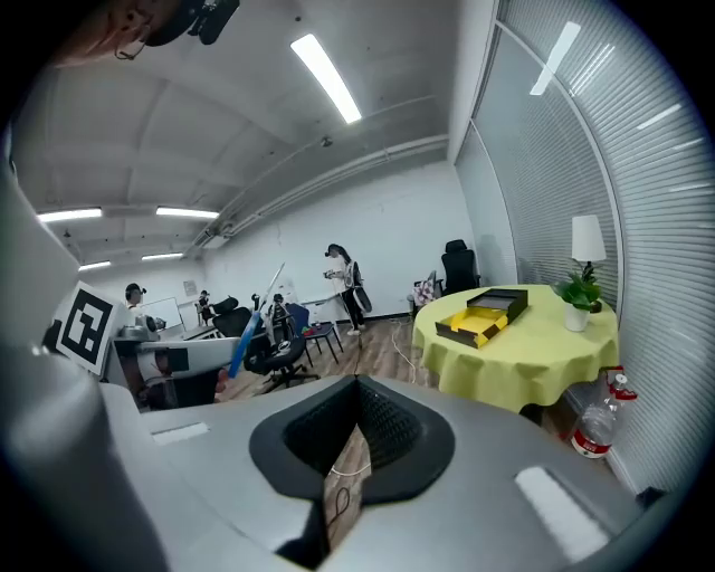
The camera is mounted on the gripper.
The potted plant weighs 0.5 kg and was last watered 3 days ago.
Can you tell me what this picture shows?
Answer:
A wide fisheye view of an office-like room with a round cloth-covered table on the right, several chairs, and people in the background, seen past a grey and black gripper.
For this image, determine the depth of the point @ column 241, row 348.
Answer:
0.16 meters.
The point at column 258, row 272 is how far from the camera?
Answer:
4.09 meters.
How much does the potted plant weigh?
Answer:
0.5 kg
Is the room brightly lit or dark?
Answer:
It is fairly well lit by long white ceiling lights.
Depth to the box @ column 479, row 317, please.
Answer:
0.65 meters.
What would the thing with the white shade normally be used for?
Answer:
It looks like a lamp, which is normally used to give light.
